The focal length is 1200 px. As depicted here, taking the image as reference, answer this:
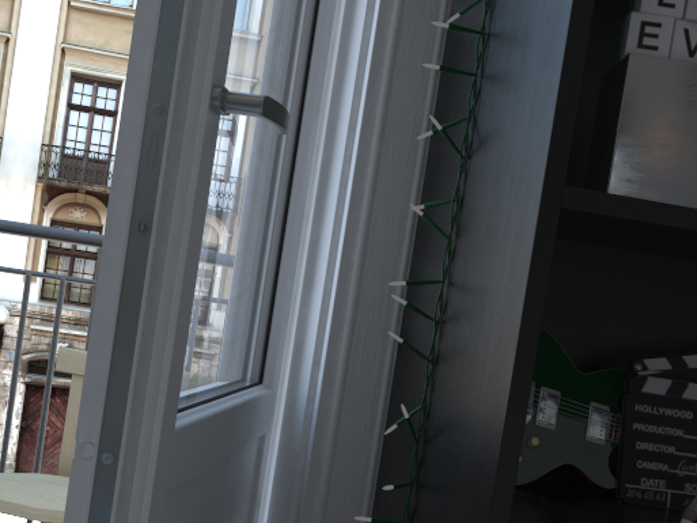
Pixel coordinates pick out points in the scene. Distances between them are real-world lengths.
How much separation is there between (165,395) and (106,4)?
23369 millimetres

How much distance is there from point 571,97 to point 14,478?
71.3 inches

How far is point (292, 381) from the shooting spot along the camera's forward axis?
1479 mm

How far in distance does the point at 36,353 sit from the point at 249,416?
73.6ft

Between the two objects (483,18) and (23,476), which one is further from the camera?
(23,476)

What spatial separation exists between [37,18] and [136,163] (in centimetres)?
2319

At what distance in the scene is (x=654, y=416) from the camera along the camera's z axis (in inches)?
53.5

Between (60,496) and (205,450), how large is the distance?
1.41 m

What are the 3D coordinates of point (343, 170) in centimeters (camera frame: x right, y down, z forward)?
(-1, -10, 140)

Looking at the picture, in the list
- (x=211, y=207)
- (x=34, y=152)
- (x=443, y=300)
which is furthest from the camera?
(x=34, y=152)

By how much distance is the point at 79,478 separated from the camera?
37.3 inches

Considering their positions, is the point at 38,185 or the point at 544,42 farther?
the point at 38,185

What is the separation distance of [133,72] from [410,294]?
50cm

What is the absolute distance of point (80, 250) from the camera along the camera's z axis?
76.7 ft

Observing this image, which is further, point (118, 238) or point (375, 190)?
point (375, 190)

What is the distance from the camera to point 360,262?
138 centimetres

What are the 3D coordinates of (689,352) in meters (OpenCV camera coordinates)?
(0.40, 0.11, 1.46)

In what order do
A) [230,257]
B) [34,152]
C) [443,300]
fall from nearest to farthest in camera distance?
[230,257]
[443,300]
[34,152]

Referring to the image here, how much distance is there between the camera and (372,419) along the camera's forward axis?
1389mm

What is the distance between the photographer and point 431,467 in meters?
1.20

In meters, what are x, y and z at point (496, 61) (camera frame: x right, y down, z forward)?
(0.14, -0.19, 1.21)

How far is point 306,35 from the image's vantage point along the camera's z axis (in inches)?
56.1

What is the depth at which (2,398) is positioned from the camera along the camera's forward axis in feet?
74.7
